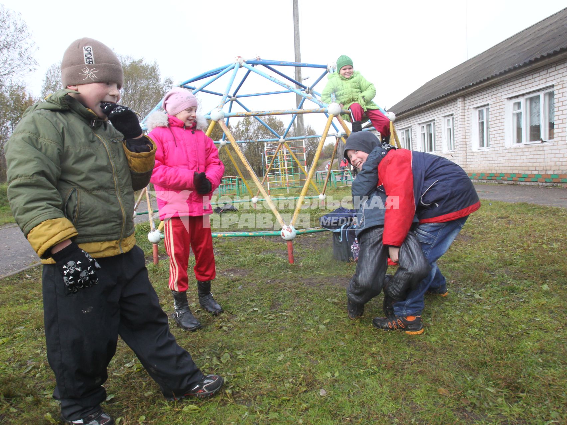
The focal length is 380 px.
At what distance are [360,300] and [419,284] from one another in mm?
393

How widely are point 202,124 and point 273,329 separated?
5.36 ft

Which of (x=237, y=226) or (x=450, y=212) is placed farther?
(x=237, y=226)

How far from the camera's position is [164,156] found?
2.76 m

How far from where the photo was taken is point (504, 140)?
39.0ft

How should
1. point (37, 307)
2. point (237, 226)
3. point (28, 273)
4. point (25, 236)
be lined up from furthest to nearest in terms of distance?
point (237, 226), point (28, 273), point (37, 307), point (25, 236)

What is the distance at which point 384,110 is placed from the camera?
566cm

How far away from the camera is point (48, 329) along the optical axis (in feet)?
4.99

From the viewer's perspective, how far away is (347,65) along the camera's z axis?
5301mm

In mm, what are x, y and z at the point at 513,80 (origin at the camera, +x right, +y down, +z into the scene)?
(6725, -3862, 11258)

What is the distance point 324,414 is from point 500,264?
2747 millimetres

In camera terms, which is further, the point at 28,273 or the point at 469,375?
the point at 28,273

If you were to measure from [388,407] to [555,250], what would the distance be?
10.4ft

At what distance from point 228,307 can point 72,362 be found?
5.28 ft

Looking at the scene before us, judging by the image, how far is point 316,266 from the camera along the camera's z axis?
4.09 metres

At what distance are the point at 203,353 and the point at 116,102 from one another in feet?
5.03

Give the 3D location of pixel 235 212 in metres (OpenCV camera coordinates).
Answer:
(-1.14, -0.01, 8.80)

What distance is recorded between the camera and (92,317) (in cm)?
154

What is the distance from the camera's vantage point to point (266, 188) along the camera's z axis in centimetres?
1493

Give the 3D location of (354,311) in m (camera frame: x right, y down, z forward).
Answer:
(0.49, 0.70, 2.65)

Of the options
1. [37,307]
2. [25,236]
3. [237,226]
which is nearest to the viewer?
[25,236]

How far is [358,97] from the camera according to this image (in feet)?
17.2
